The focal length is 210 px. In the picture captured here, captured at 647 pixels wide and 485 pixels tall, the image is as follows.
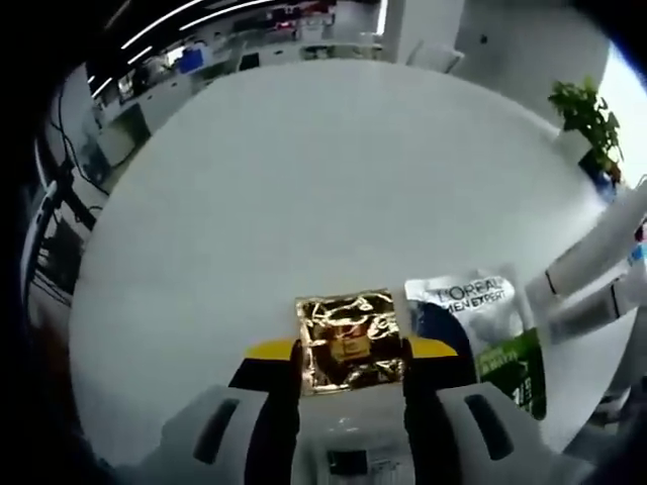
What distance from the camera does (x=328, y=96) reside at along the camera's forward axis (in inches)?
13.08

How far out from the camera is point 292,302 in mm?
138

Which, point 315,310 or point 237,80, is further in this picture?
point 237,80

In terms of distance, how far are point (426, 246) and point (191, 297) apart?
194 millimetres

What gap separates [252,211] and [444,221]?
0.174m

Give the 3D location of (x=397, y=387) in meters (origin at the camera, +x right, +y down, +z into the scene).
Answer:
(0.034, 0.088, 0.111)

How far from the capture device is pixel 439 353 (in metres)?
0.081

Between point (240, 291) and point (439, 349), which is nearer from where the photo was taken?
point (439, 349)

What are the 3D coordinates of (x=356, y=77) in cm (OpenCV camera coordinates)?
(3.2, -45.4, 43.3)

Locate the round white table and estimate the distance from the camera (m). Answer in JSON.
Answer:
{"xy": [303, 202], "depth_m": 0.184}

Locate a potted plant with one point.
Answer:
[586, 121]

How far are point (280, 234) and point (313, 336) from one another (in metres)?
0.085

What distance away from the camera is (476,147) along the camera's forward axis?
0.876ft

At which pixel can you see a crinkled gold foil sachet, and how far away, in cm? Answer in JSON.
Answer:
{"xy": [349, 338], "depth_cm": 12.3}

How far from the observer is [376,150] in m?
0.232

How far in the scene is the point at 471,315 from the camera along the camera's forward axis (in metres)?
0.133

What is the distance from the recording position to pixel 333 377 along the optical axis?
4.35 inches

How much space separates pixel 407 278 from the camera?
15.0cm

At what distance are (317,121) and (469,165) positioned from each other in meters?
0.220

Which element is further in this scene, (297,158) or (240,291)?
(297,158)
